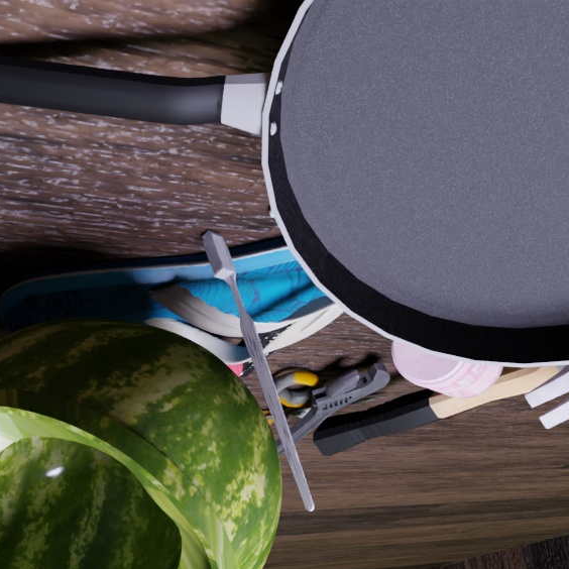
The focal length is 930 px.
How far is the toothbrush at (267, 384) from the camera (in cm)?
51.4
